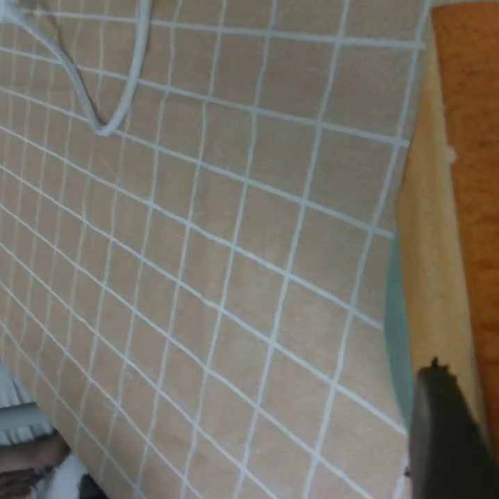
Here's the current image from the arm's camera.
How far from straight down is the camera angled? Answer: About 51 deg.
